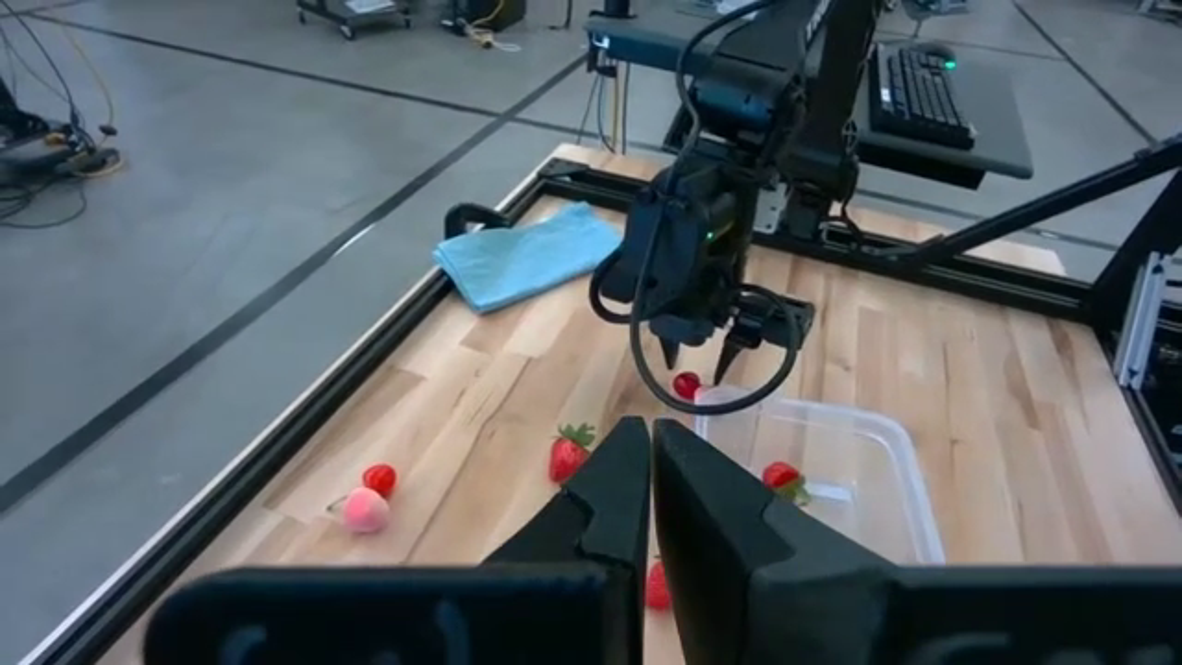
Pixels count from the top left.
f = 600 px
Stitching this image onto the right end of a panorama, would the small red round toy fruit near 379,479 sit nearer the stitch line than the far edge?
Yes.
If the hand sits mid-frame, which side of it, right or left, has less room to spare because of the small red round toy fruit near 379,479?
Left.
